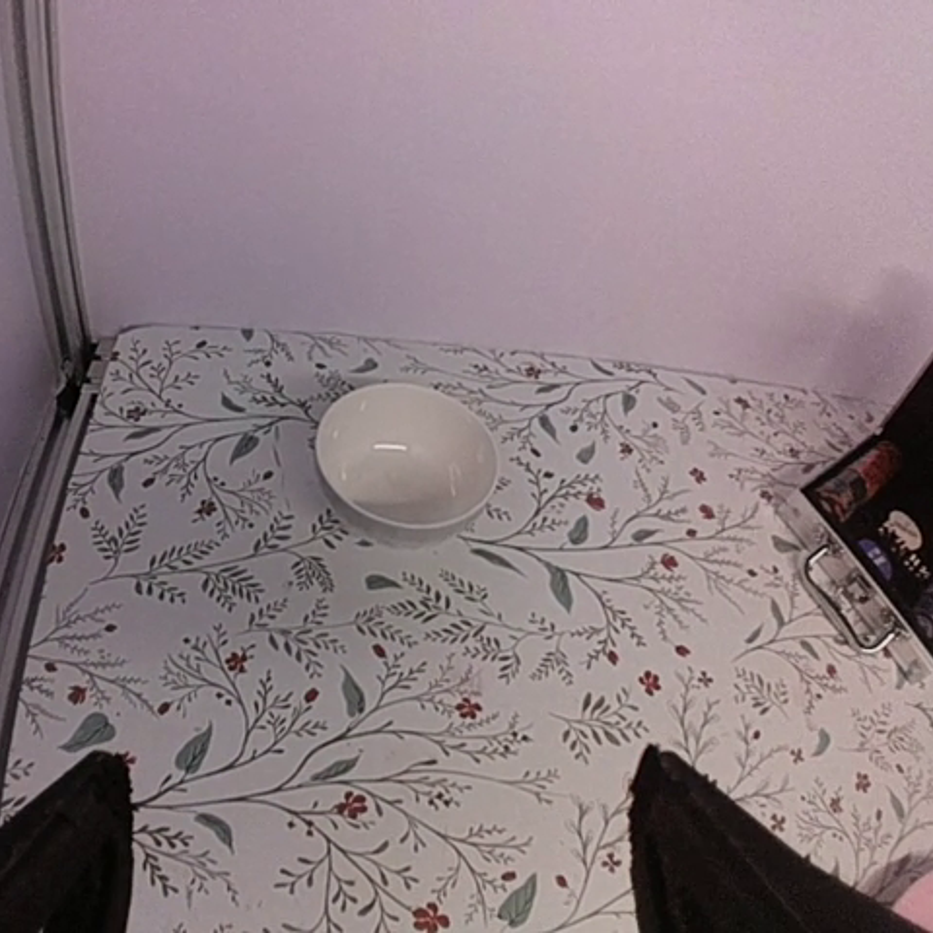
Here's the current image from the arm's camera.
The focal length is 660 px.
The forward distance from the fingertips along the approach axis to the bowl seen at 405,455 is 14 inches.
To reach the bowl seen at 405,455, the hand has to go right.
